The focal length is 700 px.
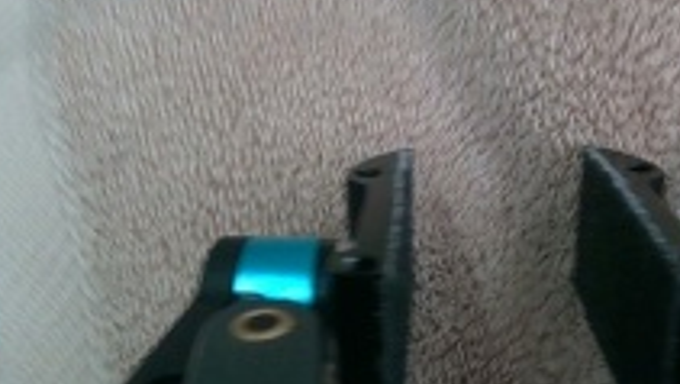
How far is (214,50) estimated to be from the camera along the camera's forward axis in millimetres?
138

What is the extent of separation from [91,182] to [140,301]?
25mm

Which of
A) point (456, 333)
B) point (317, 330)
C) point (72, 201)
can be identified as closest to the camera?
point (317, 330)

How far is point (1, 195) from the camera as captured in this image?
123mm

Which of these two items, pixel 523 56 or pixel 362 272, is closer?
pixel 362 272

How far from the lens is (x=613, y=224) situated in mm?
85

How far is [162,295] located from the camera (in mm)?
110

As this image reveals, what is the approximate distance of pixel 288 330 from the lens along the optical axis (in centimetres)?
7.0

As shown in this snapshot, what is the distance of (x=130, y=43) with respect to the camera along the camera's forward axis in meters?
0.141

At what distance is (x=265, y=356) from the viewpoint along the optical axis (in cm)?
6.6

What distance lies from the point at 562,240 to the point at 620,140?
20 millimetres

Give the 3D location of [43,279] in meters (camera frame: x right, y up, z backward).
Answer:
(-0.045, -0.013, -0.113)

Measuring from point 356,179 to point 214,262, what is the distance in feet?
0.074

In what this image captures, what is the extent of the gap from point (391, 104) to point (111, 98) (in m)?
0.051

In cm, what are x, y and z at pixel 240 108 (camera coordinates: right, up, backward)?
(-1.7, 1.5, -12.8)

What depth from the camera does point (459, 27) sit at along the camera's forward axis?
130 millimetres

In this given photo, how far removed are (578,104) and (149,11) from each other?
0.087m

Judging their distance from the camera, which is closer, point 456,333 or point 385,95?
point 456,333

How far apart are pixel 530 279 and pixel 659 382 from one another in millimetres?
29

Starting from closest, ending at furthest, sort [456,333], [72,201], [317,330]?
[317,330] < [456,333] < [72,201]

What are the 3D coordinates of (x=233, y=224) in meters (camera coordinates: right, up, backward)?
(-0.017, -0.005, -0.115)

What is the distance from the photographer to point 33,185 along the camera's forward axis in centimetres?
12.4

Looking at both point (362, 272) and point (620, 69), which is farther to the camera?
point (620, 69)
